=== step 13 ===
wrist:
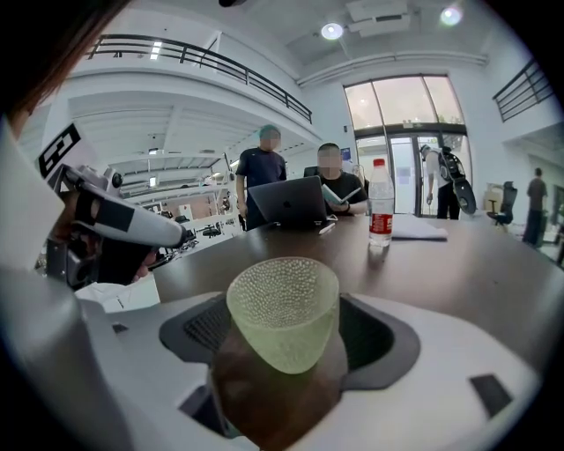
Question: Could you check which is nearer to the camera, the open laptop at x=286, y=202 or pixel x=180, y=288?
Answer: Pixel x=180, y=288

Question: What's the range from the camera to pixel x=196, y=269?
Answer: 32.9 centimetres

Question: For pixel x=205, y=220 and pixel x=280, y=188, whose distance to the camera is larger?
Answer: Pixel x=205, y=220

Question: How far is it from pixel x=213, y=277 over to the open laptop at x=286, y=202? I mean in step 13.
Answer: 38.8 centimetres

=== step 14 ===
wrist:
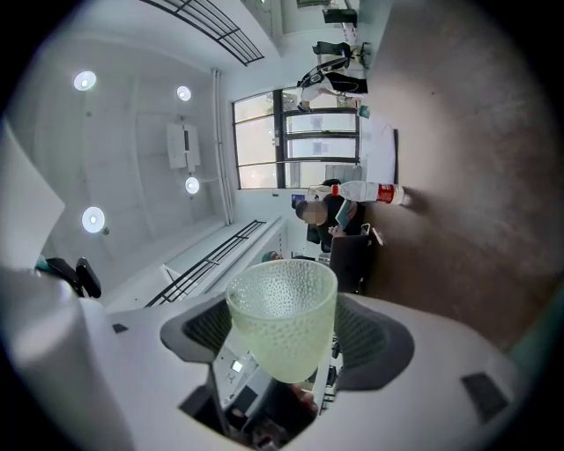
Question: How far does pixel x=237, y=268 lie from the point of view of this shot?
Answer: 238.8 centimetres

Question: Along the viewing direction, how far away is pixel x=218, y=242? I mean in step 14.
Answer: 401.0 centimetres

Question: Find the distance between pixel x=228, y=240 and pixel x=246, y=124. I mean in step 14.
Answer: 428.1 centimetres

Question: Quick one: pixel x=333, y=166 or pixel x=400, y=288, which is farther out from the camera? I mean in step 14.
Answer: Pixel x=333, y=166

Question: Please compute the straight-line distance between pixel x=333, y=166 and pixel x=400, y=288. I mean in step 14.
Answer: 428.9 centimetres

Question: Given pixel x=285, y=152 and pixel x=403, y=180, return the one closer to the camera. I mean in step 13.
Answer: Pixel x=403, y=180

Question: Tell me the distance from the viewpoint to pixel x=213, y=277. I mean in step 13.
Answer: 28.5 centimetres

